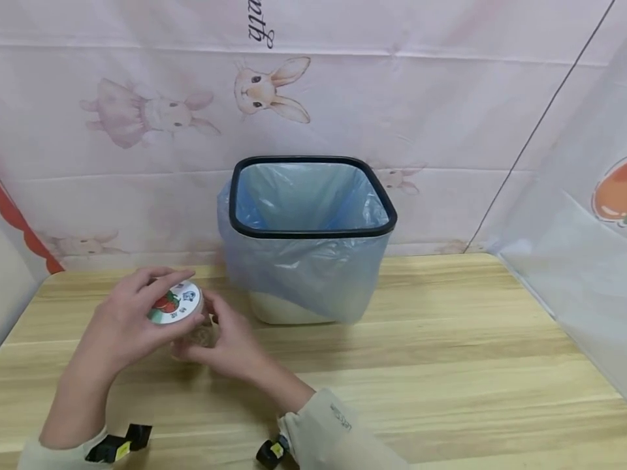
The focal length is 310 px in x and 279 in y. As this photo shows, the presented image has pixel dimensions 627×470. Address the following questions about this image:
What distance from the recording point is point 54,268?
2.009ft

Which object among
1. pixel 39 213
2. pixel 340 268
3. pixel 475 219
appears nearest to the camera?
pixel 340 268

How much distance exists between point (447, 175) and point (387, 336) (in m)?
0.362

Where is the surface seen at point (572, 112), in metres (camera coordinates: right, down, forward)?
(0.435, -0.229, 0.574)

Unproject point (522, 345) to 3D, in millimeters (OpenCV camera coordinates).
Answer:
(368, 217, 592)

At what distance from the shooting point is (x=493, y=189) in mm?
668

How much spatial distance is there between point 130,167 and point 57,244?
256 millimetres

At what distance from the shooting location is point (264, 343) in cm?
53.2

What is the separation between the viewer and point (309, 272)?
0.387 meters

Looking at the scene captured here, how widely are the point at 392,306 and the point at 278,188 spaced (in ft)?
1.098

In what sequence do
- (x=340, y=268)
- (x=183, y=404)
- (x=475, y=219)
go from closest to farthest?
(x=340, y=268)
(x=183, y=404)
(x=475, y=219)

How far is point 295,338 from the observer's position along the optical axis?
1.780 feet

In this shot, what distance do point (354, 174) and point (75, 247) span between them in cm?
56.0

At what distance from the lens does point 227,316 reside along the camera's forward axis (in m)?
0.413

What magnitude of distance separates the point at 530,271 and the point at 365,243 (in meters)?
0.514

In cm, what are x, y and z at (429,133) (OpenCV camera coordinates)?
(20.3, -19.9, 57.4)

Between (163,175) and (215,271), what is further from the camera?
(215,271)

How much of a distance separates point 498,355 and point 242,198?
524 mm

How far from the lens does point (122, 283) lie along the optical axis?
14.53 inches

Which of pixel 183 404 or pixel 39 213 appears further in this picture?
pixel 39 213

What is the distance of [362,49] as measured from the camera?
0.457 meters

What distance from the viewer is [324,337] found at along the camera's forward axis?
0.547m
